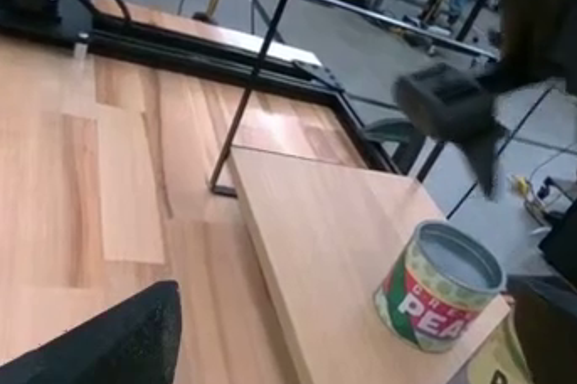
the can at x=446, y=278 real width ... 5.6 centimetres
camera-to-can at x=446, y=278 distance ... 31.3 centimetres
